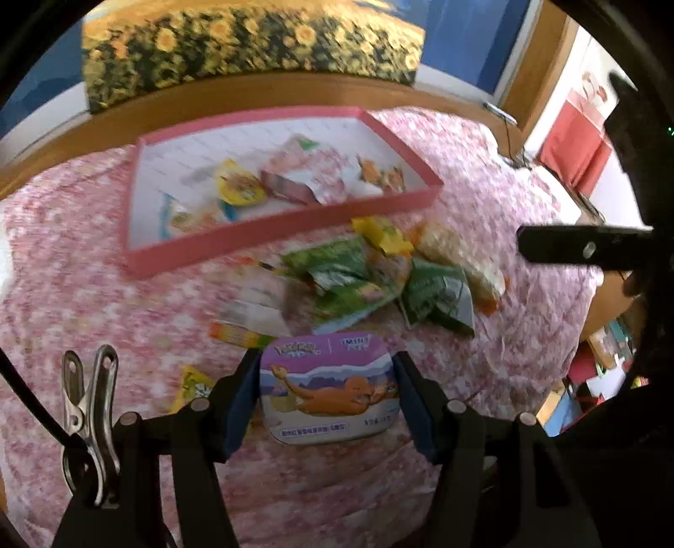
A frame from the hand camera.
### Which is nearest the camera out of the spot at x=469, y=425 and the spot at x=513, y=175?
It looks like the spot at x=469, y=425 is nearer.

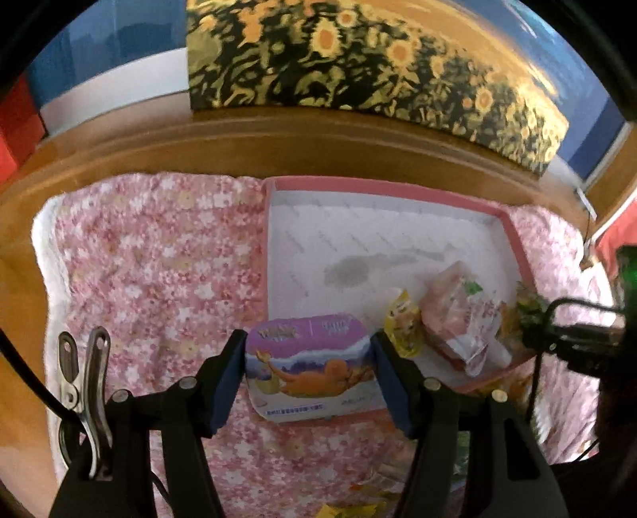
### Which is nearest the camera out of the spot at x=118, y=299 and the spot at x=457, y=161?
It looks like the spot at x=118, y=299 is nearer.

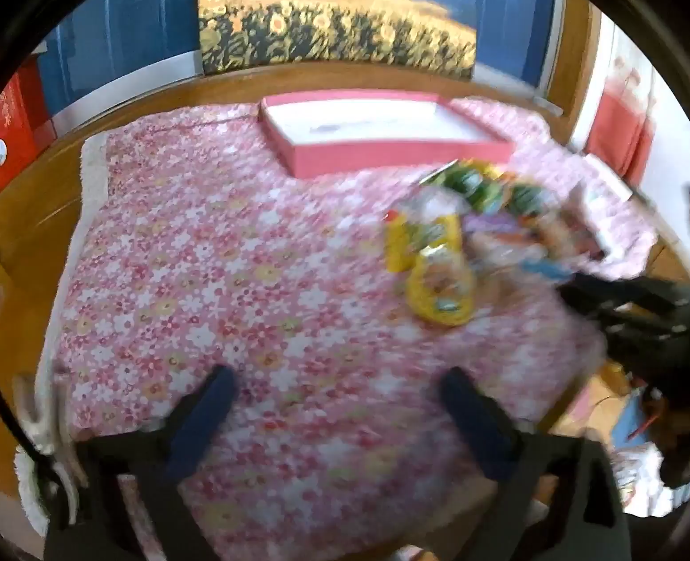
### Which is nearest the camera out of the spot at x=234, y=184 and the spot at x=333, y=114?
It looks like the spot at x=234, y=184 is nearer.

